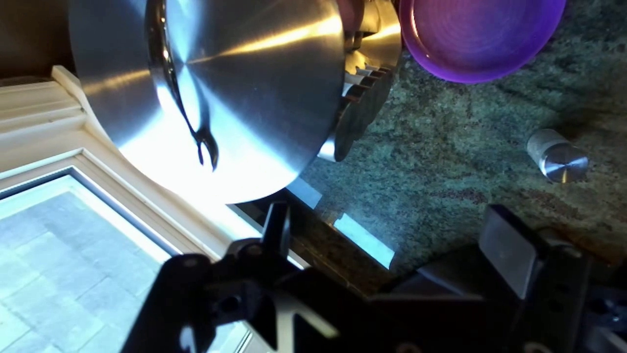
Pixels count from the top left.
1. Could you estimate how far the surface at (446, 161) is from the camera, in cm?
52.8 cm
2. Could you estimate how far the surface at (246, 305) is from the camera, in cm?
11.7 cm
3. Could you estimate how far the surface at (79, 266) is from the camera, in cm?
51.0 cm
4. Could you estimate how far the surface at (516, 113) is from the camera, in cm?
47.9 cm
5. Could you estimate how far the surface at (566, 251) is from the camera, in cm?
11.4 cm
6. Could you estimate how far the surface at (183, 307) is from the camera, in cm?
8.9 cm
